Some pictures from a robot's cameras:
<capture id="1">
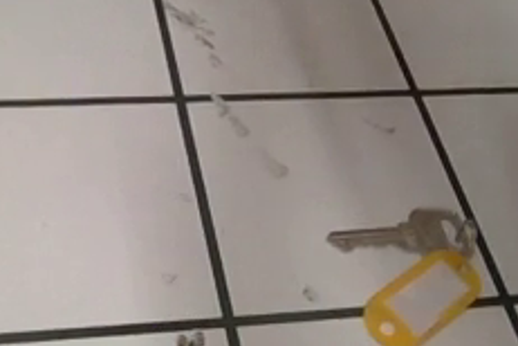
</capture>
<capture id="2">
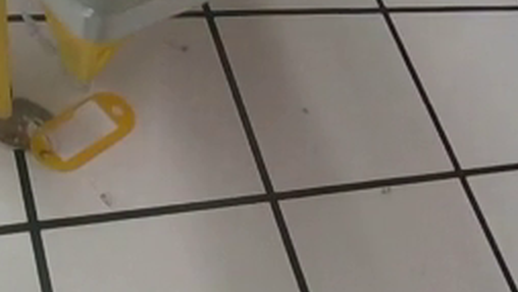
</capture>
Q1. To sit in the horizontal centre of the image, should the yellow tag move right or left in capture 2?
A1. Right.

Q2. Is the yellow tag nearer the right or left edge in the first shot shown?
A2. Right.

